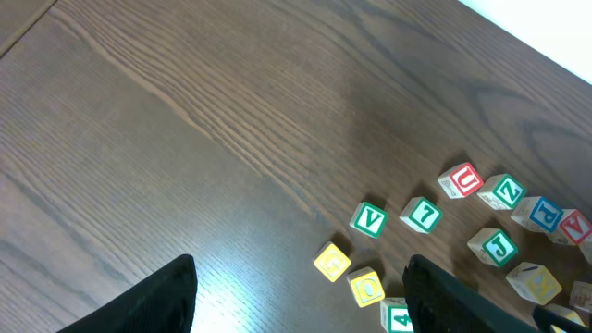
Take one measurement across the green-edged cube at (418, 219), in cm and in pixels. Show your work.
True span ≈ 3.5 cm
Edges: (412, 228), (430, 203)
Span in the image = √((430 - 412)² + (228 - 203)²) = 31 px
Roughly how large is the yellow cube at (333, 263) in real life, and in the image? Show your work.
True span ≈ 3.4 cm
Edges: (320, 250), (343, 273)
Span in the image = √((343 - 320)² + (273 - 250)²) = 33 px
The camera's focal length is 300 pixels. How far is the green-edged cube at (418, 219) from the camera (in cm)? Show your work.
Depth = focal length · true span / span in the image = 300 · 3.5 / 31 = 33.9 cm
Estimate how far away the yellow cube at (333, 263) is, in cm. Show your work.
Depth = focal length · true span / span in the image = 300 · 3.4 / 33 = 30.9 cm
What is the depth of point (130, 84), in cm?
38.8
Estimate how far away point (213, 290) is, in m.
0.35
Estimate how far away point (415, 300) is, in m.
0.09
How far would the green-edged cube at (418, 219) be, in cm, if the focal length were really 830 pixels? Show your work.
Depth = focal length · true span / span in the image = 830 · 3.5 / 31 = 93.7 cm
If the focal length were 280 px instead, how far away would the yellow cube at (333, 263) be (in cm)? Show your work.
Depth = focal length · true span / span in the image = 280 · 3.4 / 33 = 28.8 cm
